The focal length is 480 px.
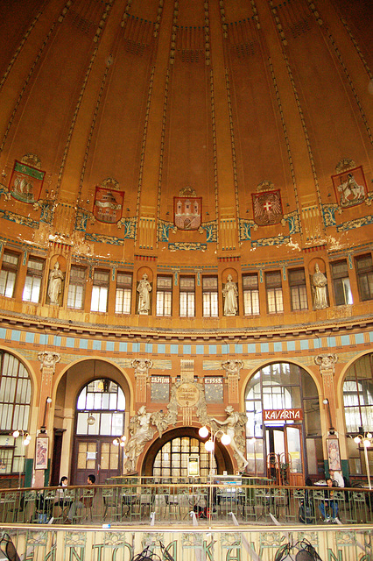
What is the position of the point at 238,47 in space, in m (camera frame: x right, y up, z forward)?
(2.51, 11.22, 23.08)

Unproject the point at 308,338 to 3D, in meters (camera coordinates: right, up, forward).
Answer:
(5.58, -2.66, 21.86)

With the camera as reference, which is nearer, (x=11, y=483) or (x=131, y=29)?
(x=11, y=483)

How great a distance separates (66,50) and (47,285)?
10862mm

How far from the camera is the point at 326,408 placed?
2044cm

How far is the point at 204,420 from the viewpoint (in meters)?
21.4

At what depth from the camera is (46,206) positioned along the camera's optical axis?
74.5ft

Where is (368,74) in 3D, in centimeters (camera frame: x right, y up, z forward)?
(803, 907, 2112)

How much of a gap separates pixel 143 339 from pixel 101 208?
6.95 m

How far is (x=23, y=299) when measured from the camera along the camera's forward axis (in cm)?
2116

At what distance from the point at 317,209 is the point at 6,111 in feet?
49.2

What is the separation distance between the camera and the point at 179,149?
24.6 m

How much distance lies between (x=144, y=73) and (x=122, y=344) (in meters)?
13.3

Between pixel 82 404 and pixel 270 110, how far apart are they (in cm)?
1702

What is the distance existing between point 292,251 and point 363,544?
16160mm

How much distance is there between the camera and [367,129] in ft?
71.1

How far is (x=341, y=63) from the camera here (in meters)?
21.6

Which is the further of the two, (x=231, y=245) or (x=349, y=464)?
(x=231, y=245)

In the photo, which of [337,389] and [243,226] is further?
[243,226]

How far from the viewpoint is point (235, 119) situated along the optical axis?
2403cm

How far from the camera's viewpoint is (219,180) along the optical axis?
24.5m
